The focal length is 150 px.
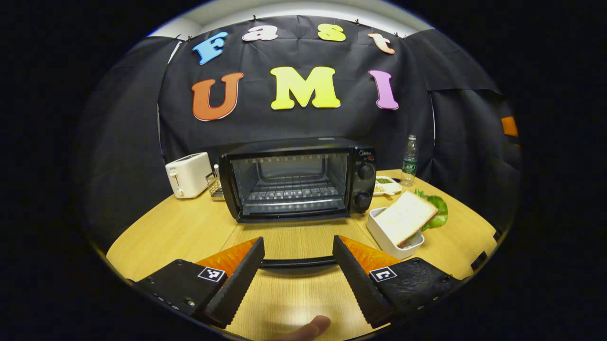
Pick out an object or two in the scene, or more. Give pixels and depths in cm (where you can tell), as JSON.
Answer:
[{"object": "sandwich", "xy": [407, 217], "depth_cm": 22.2}, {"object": "door handle", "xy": [298, 263]}, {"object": "white tray", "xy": [385, 237], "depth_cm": 21.6}, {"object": "bottle", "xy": [409, 160], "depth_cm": 43.8}, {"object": "worktop", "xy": [161, 231]}, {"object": "toaster", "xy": [188, 174], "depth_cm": 41.6}]

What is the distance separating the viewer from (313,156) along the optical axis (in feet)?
0.944

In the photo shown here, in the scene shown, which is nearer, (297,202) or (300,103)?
(297,202)

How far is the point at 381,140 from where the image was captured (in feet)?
2.289

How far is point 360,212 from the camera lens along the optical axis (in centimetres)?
33.8

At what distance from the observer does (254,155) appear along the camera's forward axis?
27.7 centimetres

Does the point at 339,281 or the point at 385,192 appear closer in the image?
the point at 339,281

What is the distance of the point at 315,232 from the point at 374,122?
2.175 ft

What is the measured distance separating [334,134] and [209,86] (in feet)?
2.323

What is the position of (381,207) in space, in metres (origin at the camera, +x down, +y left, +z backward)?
(0.109, -0.228, -0.376)

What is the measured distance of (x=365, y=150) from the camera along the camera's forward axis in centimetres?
27.8

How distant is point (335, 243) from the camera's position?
13.0 cm

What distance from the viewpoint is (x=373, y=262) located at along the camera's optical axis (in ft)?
0.262

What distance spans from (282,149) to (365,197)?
212mm

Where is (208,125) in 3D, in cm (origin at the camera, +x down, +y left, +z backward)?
(-27.0, 45.7, -61.1)

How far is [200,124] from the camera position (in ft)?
1.979

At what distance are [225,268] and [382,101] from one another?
0.885m

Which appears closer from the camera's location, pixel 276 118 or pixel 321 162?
pixel 321 162
